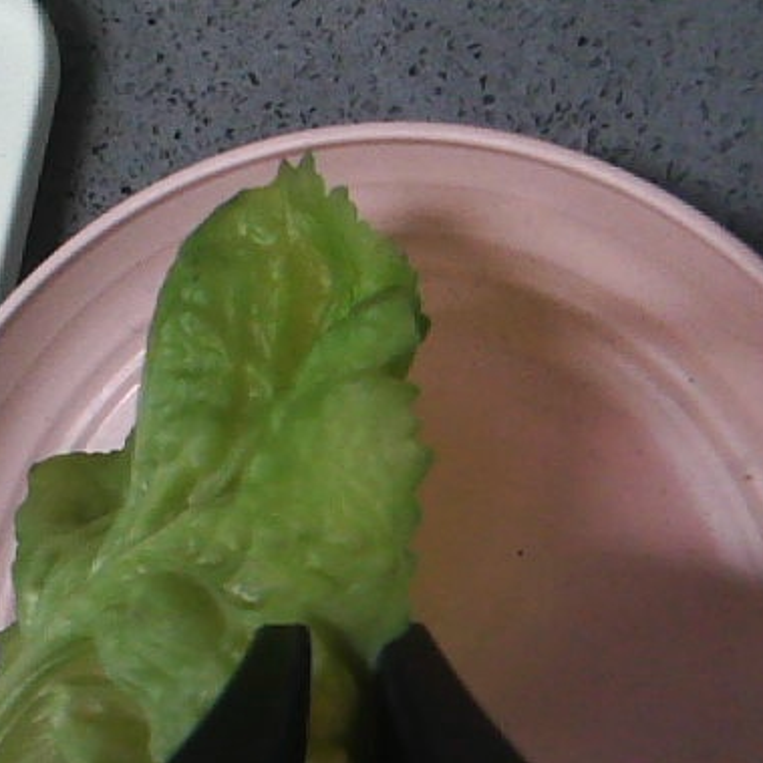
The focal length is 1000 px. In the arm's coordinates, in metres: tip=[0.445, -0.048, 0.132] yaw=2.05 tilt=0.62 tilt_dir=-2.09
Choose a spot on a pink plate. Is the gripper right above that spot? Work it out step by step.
Pink plate: pixel (687, 576)
Going straight down, the gripper lands at: (342, 701)
Error right in the picture ≈ 0.038 m
Error up in the picture ≈ 0.017 m
Picture right, in the arm's axes = (cos(yaw), sin(yaw)) = (cos(2.05), sin(2.05)) = (-0.461, 0.887)
Picture up, in the arm's axes = (-sin(yaw), cos(yaw)) = (-0.887, -0.461)
Move = error right × picture right + error up × picture up = 0.038 × (-0.461, 0.887) + 0.017 × (-0.887, -0.461) = (-0.033, 0.026) m
Goal = tip + move = (0.445, -0.048) + (-0.033, 0.026) = (0.412, -0.022) m
Length of the move = √((-0.033)² + 0.026²) = 0.042 m
Lined up (within 0.02 m)? 0.042 ≥ 0.02, so no
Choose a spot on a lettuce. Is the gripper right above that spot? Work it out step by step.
Lettuce: pixel (252, 506)
Going straight down, the gripper lands at: (342, 701)
Error right in the picture ≈ -0.014 m
Error up in the picture ≈ 0.024 m
Picture right, in the arm's axes = (cos(yaw), sin(yaw)) = (cos(2.05), sin(2.05)) = (-0.461, 0.887)
Picture up, in the arm's axes = (-sin(yaw), cos(yaw)) = (-0.887, -0.461)
Move = error right × picture right + error up × picture up = -0.014 × (-0.461, 0.887) + 0.024 × (-0.887, -0.461) = (-0.015, -0.023) m
Goal = tip + move = (0.445, -0.048) + (-0.015, -0.023) = (0.430, -0.071) m
Length of the move = √((-0.015)² + (-0.023)²) = 0.027 m
Lined up (within 0.02 m)? 0.027 ≥ 0.02, so no
